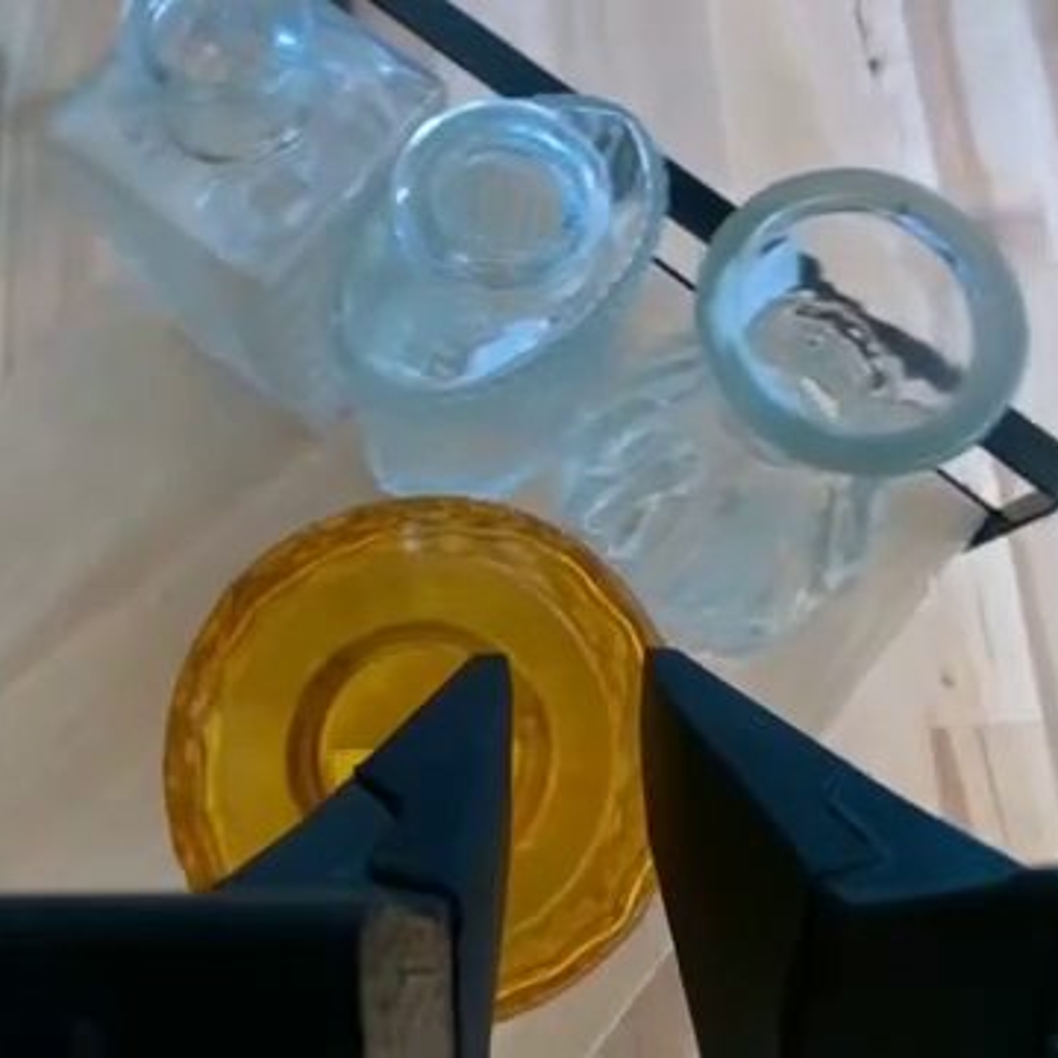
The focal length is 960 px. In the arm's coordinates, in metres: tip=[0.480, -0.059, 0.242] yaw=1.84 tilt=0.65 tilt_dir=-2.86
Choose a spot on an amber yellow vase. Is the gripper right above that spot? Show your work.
Amber yellow vase: pixel (424, 583)
Where the gripper would land: (571, 704)
Gap right in the image ≈ -0.019 m
Gap up in the image ≈ 0.017 m
Image right, in the arm's axes = (cos(yaw), sin(yaw)) = (cos(1.84), sin(1.84)) = (-0.266, 0.964)
Image up, in the arm's axes = (-sin(yaw), cos(yaw)) = (-0.964, -0.266)
Move = gap right · image right + gap up · image up = -0.019 · (-0.266, 0.964) + 0.017 · (-0.964, -0.266) = (-0.011, -0.023) m
Goal = tip + move = (0.480, -0.059) + (-0.011, -0.023) = (0.469, -0.082) m
Length of the move = √((-0.011)² + (-0.023)²) = 0.025 m
Lined up (within 0.02 m)? 0.025 ≥ 0.02, so no
